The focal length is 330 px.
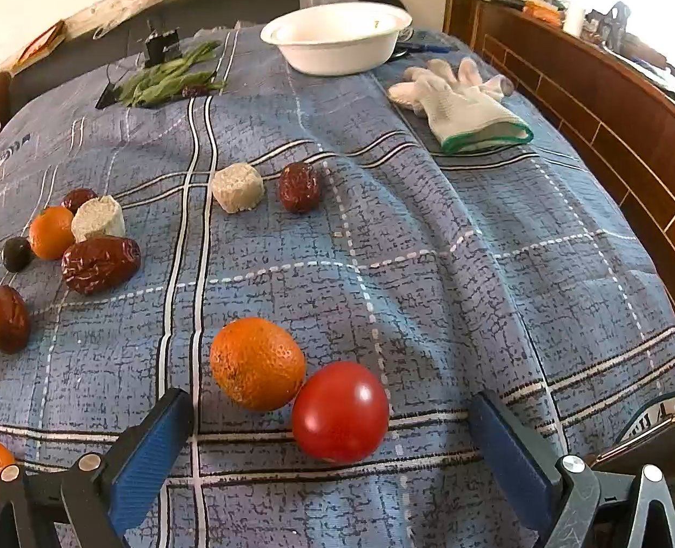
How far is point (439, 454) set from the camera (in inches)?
3.62

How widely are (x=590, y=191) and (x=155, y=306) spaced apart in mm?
274

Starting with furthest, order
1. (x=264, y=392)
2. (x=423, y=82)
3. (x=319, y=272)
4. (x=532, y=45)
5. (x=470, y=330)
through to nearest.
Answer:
1. (x=532, y=45)
2. (x=423, y=82)
3. (x=319, y=272)
4. (x=470, y=330)
5. (x=264, y=392)

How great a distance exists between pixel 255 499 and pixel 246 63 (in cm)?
41.0

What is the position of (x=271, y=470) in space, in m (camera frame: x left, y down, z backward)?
(0.021, 0.062, -0.090)

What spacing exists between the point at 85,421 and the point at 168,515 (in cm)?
5.4

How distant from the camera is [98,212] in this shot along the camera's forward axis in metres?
0.144

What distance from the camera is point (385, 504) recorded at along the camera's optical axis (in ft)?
0.269

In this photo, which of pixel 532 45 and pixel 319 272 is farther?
pixel 532 45

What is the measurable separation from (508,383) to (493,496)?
4.0 centimetres

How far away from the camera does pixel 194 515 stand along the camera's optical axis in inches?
3.15

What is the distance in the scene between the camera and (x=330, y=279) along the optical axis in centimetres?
13.7

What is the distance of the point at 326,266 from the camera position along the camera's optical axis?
0.463 ft

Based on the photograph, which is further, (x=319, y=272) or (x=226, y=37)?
(x=226, y=37)

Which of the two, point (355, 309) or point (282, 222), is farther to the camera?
point (282, 222)

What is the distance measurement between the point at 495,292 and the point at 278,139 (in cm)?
15.0

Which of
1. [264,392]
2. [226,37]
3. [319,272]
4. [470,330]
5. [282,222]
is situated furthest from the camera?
[226,37]

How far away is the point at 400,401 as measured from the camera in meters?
0.105

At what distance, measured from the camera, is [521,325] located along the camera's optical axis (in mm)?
107

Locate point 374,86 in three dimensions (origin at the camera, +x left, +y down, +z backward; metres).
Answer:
(-0.033, -0.164, -0.257)

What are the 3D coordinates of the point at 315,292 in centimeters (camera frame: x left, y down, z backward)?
(0.9, 0.8, -13.4)

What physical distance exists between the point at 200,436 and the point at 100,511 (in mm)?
56

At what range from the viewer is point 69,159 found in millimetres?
212
